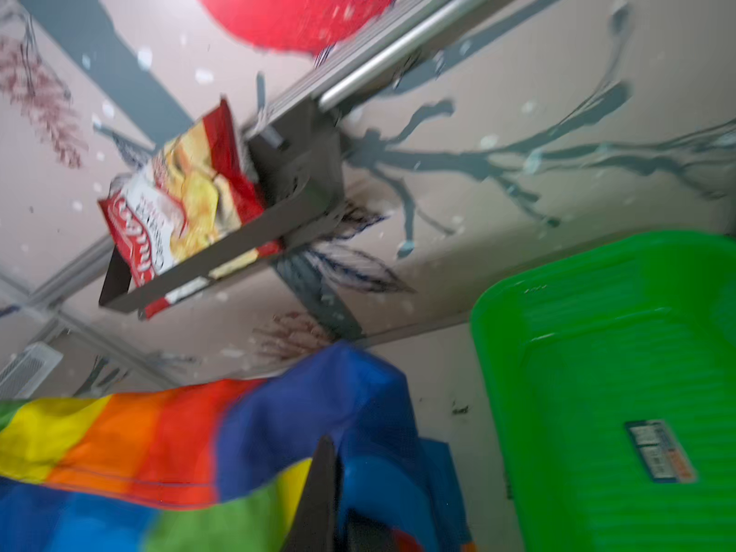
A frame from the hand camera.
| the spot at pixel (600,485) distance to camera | 34.4cm. |
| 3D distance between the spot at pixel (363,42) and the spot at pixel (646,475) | 49.3cm. |
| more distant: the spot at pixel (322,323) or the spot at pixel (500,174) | The spot at pixel (322,323). |
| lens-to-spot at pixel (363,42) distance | 31.3cm. |
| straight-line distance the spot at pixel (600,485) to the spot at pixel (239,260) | 44.4cm. |
